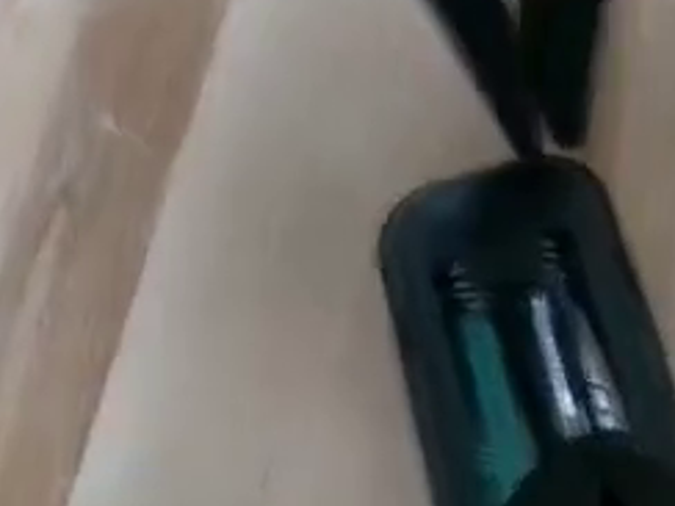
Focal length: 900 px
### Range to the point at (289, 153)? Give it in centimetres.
18.6

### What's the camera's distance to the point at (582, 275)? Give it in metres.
0.127

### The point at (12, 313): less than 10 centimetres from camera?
No.

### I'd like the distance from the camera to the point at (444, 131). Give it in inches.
7.0

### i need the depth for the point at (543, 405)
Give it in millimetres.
118

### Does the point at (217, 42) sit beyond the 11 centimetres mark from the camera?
Yes.

